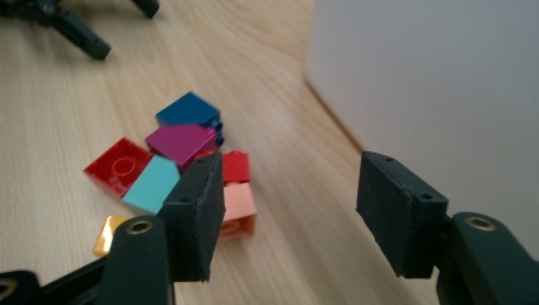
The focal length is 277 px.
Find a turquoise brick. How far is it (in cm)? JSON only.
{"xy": [153, 184], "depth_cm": 14.9}
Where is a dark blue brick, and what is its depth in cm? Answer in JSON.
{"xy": [190, 112], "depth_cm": 18.2}
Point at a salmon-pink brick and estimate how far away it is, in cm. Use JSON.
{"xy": [238, 204], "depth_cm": 14.6}
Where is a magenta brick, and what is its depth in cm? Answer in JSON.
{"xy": [180, 141], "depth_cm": 16.7}
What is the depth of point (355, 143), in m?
0.217
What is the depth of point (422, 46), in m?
0.128
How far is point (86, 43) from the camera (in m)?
0.232
